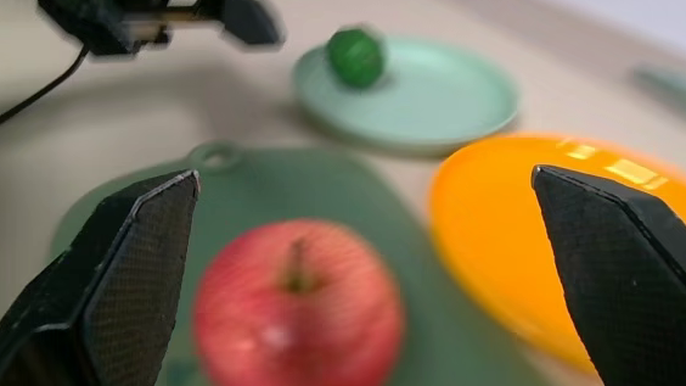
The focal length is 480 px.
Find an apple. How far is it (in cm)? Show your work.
Pixel: (299, 314)
Edges: (211, 381), (385, 269)
Span in pixels = √((385 − 211)² + (381 − 269)²) = 207 px
True span ≈ 7.6 cm
Depth = focal length × true span ÷ span in pixels = 480 × 7.6 ÷ 207 = 17.6 cm
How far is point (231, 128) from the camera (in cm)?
38.5
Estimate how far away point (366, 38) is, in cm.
43.3
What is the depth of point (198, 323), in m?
0.18
